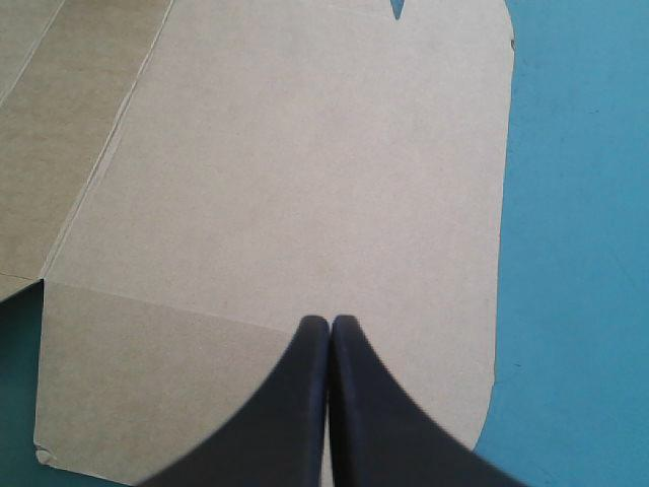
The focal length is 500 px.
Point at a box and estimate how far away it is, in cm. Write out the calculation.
Pixel: (305, 152)
Edge pixels: (71, 226), (497, 252)
Span in pixels = √((497 - 71)² + (252 - 226)²) = 427 px
Real span ≈ 28.4 cm
Depth = focal length · real span / span in pixels = 500 · 28.4 / 427 = 33.3 cm
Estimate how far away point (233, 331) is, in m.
0.308
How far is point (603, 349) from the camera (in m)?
0.316
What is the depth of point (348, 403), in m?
0.082
